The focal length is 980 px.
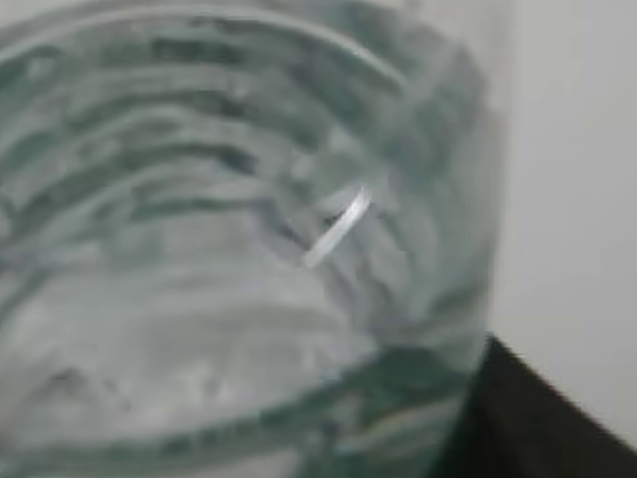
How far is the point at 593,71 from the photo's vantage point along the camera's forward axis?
0.26 m

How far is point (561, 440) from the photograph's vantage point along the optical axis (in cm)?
8.9

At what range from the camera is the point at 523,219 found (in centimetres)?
22.1

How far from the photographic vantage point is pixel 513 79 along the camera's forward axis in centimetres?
26.5

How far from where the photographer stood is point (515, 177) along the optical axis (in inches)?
9.14

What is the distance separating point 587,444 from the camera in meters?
0.09

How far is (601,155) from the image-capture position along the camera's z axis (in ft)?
0.77
